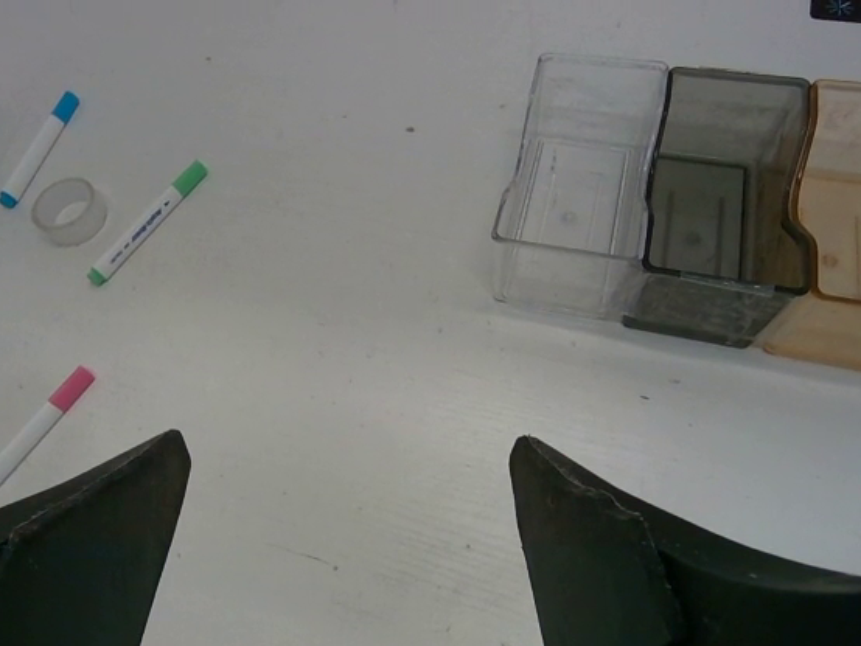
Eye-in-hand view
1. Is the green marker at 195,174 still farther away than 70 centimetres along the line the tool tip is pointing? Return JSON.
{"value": false}
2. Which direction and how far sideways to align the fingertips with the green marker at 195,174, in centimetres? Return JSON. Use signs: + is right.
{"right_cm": -13.3}
